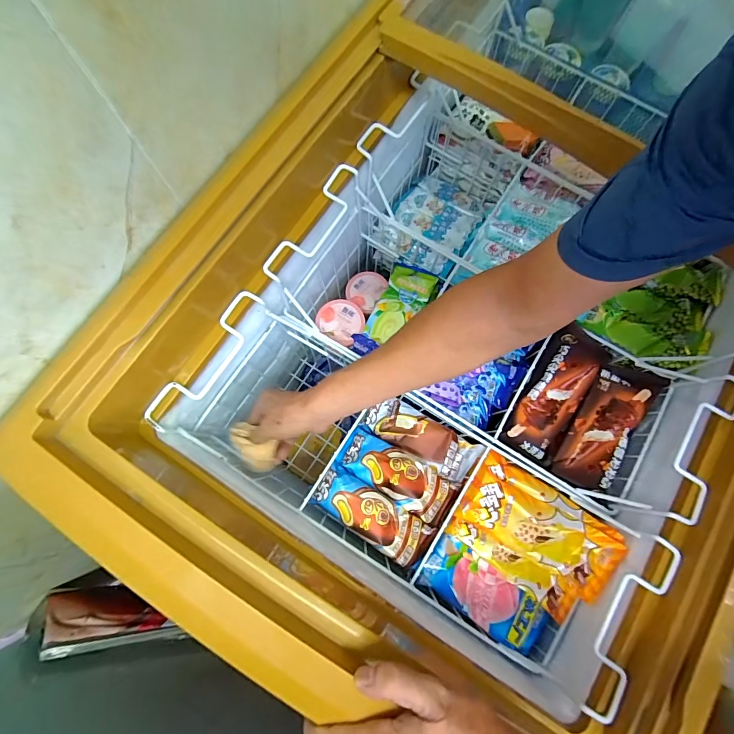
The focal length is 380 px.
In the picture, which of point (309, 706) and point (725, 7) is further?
point (725, 7)

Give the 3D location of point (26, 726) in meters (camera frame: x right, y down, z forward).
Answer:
(-0.374, 0.395, 0.419)

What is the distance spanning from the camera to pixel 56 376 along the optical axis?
0.352 m

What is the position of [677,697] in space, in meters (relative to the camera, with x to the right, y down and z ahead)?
(0.290, 0.309, 0.355)

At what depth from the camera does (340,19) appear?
0.446 metres

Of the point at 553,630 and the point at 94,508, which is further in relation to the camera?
the point at 553,630

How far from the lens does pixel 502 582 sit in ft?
1.618

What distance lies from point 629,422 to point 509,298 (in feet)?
1.022

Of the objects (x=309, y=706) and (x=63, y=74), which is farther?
(x=309, y=706)

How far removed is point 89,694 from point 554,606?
59.7 cm

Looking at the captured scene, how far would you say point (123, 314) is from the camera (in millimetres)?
367

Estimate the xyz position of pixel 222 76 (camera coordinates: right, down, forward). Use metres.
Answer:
(-0.137, -0.277, 0.361)

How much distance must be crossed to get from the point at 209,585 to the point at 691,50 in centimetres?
113.7

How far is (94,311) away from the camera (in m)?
0.368

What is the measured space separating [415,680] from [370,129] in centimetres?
61.1

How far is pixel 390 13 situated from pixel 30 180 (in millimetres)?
430

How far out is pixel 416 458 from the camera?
22.09 inches

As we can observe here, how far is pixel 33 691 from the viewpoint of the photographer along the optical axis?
1.533 feet

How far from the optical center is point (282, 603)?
1.074ft

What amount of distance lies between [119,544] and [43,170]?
28.9cm

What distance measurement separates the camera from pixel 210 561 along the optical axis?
32.1 centimetres

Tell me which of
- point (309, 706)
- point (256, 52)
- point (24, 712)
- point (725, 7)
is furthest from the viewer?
point (725, 7)

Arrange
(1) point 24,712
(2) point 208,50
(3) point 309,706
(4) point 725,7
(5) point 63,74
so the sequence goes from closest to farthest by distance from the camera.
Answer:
(5) point 63,74 < (3) point 309,706 < (2) point 208,50 < (1) point 24,712 < (4) point 725,7
